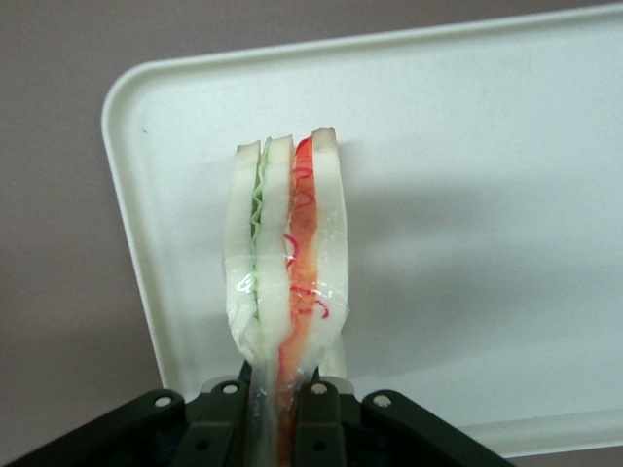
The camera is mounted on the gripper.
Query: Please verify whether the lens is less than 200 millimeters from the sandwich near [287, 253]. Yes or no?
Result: yes
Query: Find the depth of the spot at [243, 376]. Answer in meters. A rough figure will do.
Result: It's about 0.13 meters away.
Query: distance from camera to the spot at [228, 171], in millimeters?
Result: Maybe 217 millimeters.
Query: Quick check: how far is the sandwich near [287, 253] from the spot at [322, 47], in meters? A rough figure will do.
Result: ~0.13 meters
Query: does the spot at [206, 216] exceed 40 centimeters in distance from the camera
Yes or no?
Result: no
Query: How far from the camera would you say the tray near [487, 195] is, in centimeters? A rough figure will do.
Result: The camera is 22 centimeters from the tray near [487, 195].
